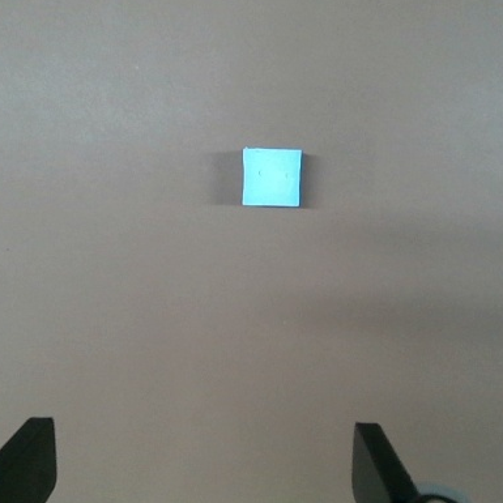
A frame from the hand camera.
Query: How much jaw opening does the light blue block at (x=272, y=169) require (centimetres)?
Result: 5.9 cm
